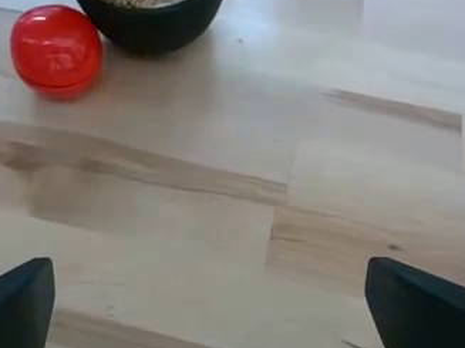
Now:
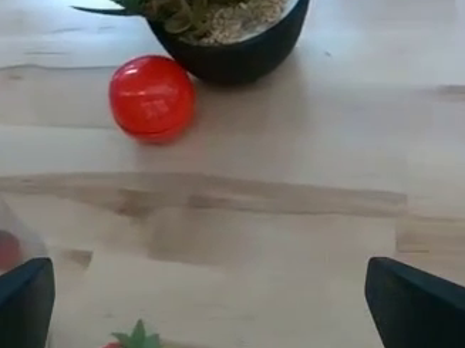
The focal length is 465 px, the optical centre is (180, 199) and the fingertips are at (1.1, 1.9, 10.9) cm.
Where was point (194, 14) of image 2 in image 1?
out of view
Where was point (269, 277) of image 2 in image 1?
[149, 248]
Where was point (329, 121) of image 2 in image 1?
[231, 105]
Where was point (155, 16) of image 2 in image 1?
out of view
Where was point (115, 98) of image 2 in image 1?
[17, 43]
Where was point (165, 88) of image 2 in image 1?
[72, 43]
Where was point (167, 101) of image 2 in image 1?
[72, 57]
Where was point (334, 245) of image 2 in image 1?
[217, 224]
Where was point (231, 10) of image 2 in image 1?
out of view
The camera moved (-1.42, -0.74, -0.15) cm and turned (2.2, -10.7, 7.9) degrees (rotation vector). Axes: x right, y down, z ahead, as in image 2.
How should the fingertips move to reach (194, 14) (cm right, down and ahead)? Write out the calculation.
Same point in image 1: out of view, so can't triangulate
Depth by eye ≈ 25.9 cm
Right of the camera = (x - centre x) × depth / focal length = (194 - 180) × 25.9 / 465 = 0.8 cm
Down from the camera = (y - centre y) × depth / focal length = (14 - 199) × 25.9 / 465 = -10.3 cm
Offset = (right, down, depth) - fingertips = (0.8, -10.3, 25.9) - (1.1, 1.9, 10.9) = (-0.3, -12.2, 15.0) cm
Would closing now pinch that exact spot? no
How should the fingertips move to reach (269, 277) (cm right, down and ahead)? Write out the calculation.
Same point in image 1: (149, 248)
Lens distortion: small
With the camera's turn undone = (149, 248) rotated by (-2.2, 10.7, -7.9) degrees = (244, 264)
Shift in x = 244 - 269 = -25 px
Pixels from centre = 244 - 180 = 64 px
Depth = (focal length × move right - pixels from centre × move ahead) / shift = (465 × (-1.42) - 64 × (-0.15)) / (-25) = (-660.3 - (-9.6)) / (-25) = -650.7 / (-25) = 26.0 cm
Right of the camera = (x - centre x) × depth / focal length = (269 - 180) × 26.0 / 465 = 5.0 cm
Down from the camera = (y - centre y) × depth / focal length = (277 - 199) × 26.0 / 465 = 4.4 cm
Offset = (right, down, depth) - fingertips = (5.0, 4.4, 26.0) - (1.1, 1.9, 10.9) = (3.9, 2.5, 15.1) cm
Would closing now pinch that exact spot? no
